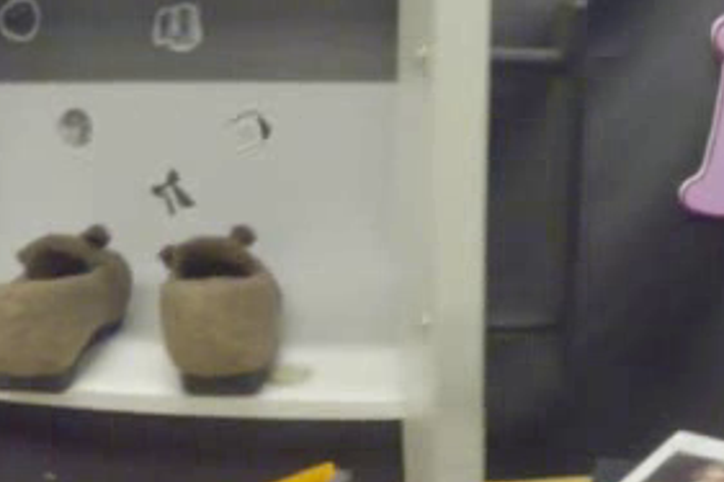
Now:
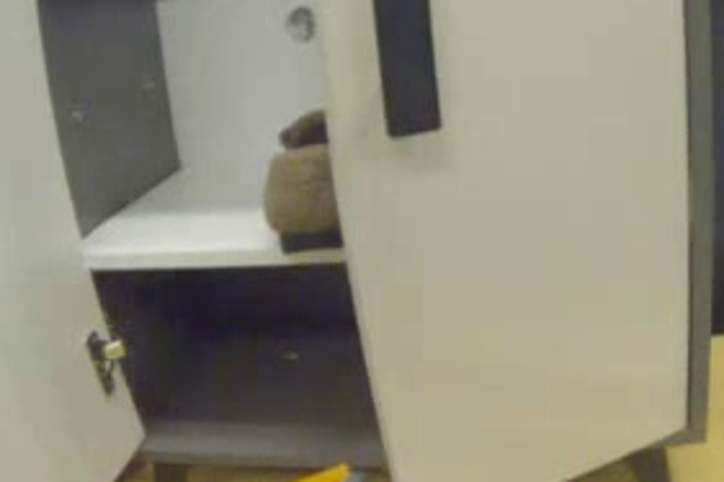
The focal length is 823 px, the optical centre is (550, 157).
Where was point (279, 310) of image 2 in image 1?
[35, 430]
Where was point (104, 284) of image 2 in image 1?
out of view
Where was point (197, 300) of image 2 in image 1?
out of view
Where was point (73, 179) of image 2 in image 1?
out of view
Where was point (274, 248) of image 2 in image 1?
out of view
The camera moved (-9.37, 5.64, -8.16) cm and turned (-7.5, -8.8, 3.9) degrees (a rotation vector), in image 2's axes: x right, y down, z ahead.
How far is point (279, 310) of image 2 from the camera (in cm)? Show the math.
Same point in image 1: (35, 430)
Lens distortion: too large to triangulate
Depth ≈ 87.4 cm
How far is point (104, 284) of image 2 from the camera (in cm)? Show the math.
Same point in image 1: out of view, so can't triangulate
Depth ≈ 61.1 cm
